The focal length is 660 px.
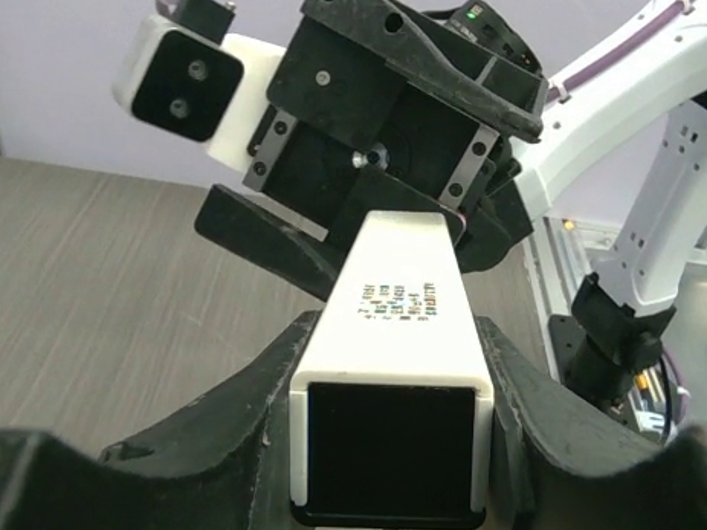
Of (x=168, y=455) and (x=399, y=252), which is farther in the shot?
(x=399, y=252)

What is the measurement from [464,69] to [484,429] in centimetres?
19.3

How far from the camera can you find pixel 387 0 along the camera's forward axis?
0.24 m

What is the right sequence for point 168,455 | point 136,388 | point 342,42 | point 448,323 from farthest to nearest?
point 136,388
point 342,42
point 448,323
point 168,455

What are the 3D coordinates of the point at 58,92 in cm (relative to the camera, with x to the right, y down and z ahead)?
(-37.2, -22.0, 85.7)

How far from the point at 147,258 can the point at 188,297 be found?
8.1 centimetres

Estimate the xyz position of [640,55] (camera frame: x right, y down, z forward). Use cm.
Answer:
(18.2, -13.2, 39.9)

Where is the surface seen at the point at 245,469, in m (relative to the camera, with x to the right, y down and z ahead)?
(-0.012, 0.022, 0.074)

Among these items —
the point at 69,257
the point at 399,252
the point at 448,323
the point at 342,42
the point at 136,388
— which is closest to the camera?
the point at 448,323

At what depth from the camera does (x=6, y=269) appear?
28.88 inches

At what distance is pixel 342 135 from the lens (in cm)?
27.2

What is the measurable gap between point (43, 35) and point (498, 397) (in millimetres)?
870

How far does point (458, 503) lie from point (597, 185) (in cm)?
87.9

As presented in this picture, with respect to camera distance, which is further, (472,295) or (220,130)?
(472,295)

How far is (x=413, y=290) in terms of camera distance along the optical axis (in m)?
0.14

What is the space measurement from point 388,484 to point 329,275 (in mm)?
152

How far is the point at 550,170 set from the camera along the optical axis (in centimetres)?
39.6

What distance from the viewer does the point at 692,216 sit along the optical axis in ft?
1.71

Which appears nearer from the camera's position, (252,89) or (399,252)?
(399,252)

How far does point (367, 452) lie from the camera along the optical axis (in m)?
0.09

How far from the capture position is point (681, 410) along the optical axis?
2.265ft

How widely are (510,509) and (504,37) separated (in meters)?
0.29

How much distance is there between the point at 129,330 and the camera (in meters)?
0.69
